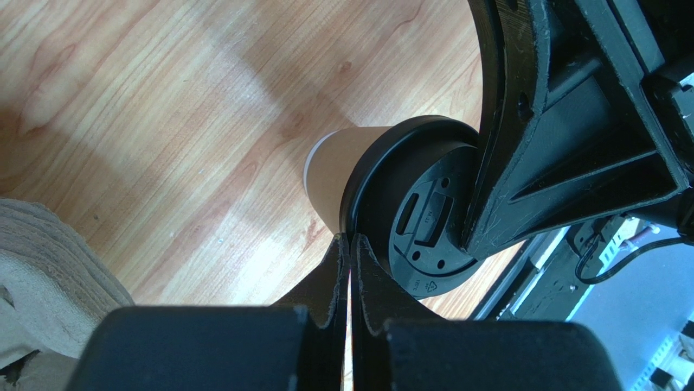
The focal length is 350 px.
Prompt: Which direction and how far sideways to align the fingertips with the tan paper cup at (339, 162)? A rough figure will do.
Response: Best guess: 6 mm to the left.

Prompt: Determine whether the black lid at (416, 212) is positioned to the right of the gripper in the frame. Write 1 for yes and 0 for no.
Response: 1

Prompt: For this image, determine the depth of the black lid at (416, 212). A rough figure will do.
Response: It's roughly 141 mm from the lens.

